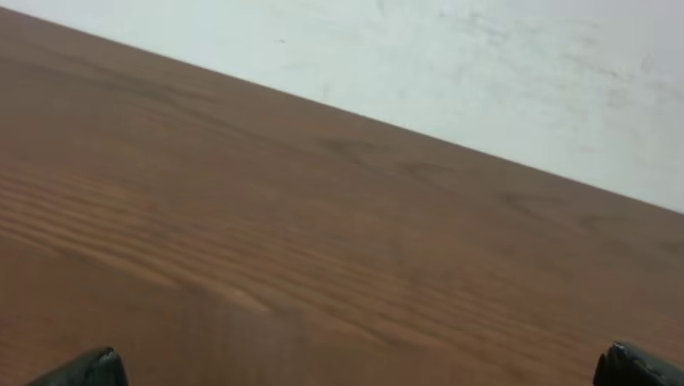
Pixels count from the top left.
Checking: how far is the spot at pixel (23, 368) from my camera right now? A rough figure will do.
25 centimetres.

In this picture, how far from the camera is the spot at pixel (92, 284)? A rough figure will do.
30 centimetres.

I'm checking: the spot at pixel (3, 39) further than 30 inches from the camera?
No.

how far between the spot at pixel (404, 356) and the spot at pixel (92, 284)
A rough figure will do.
20 centimetres.

